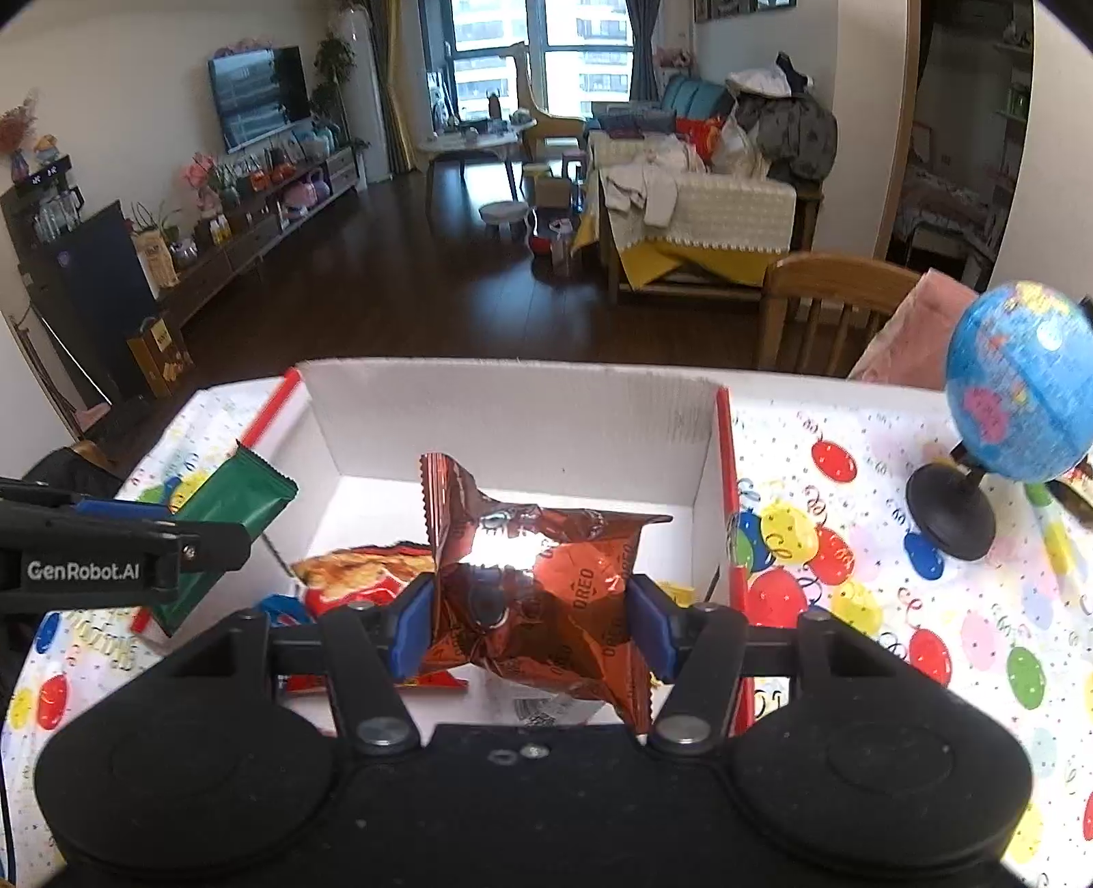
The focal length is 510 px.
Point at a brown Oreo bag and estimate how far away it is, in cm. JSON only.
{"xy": [529, 602], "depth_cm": 13.1}
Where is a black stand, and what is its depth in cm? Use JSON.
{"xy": [950, 510], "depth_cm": 30.2}
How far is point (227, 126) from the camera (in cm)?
227.1
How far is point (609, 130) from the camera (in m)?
2.186
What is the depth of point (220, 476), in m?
0.194
